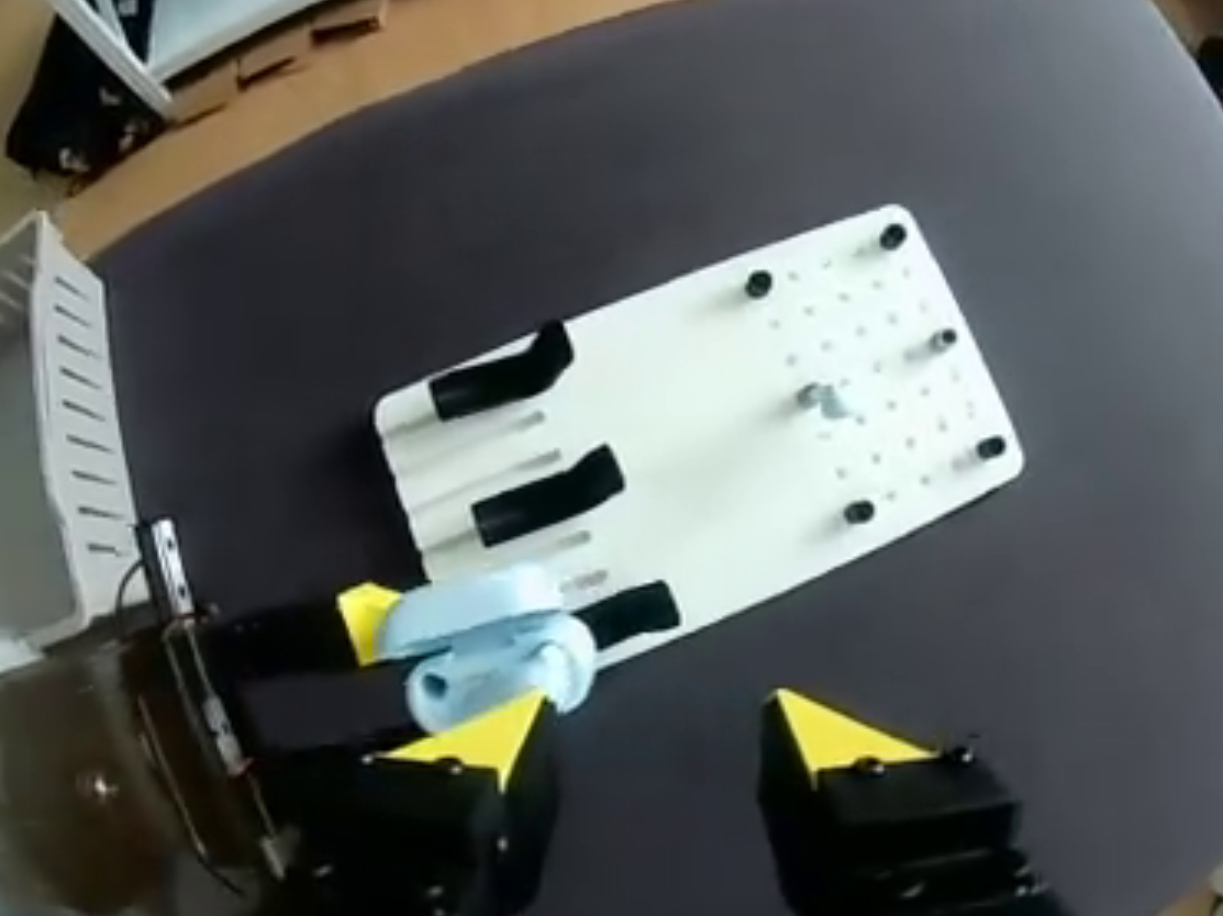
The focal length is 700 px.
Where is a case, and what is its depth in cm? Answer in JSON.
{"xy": [492, 650], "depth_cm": 16.7}
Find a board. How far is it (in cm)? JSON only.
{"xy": [756, 462], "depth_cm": 32.8}
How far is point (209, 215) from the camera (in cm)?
33.7
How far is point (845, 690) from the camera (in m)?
0.322
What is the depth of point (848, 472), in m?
0.330
